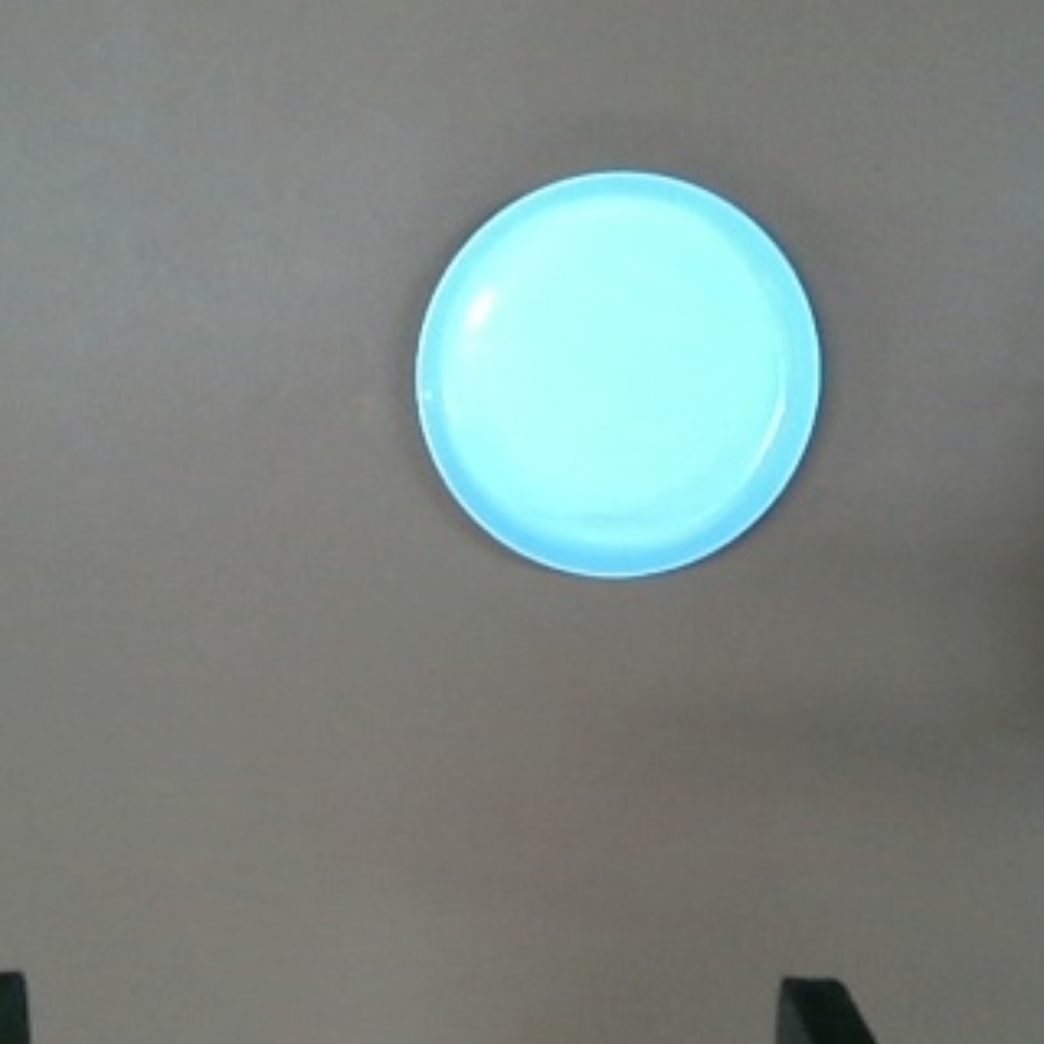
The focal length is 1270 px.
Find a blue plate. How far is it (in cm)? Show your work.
Pixel: (620, 342)
Endpoints: (417, 376), (819, 376)
Size in pixels = 819 - 417 = 402 px
True size ≈ 18.6 cm
Depth = focal length · true size / size in pixels = 1270 · 18.6 / 402 = 58.8 cm
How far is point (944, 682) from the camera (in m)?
0.616
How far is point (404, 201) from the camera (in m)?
0.599
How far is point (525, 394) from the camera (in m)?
0.603
